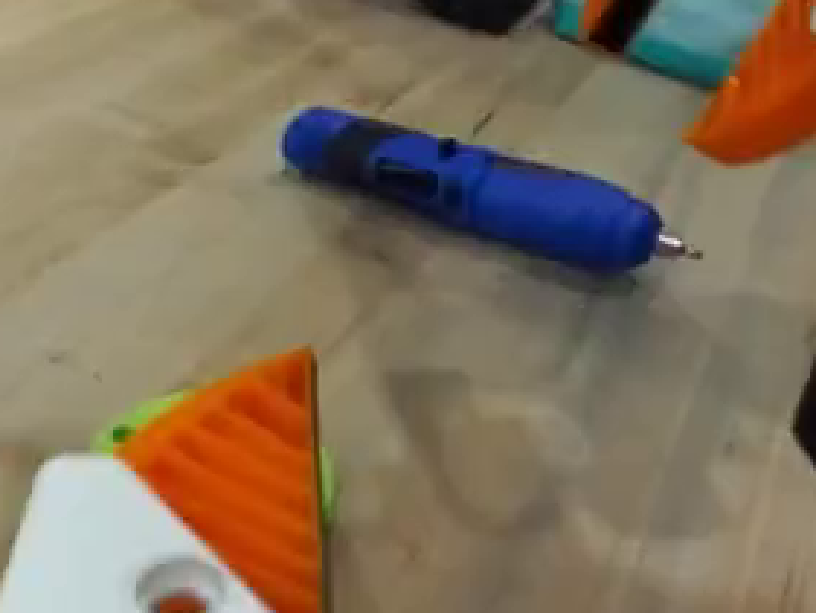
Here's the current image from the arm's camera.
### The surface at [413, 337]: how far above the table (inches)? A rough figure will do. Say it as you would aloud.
zero inches

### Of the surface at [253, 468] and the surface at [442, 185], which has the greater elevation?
the surface at [253, 468]

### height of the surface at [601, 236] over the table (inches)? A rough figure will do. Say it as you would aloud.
one inch

